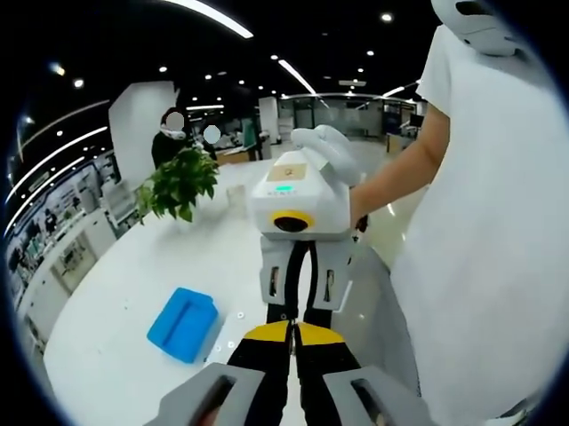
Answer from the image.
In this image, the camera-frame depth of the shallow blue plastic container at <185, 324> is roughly 0.4 m.
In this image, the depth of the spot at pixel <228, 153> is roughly 2.1 m.
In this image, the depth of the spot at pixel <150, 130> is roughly 2.1 m.
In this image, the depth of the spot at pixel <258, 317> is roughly 0.4 m.
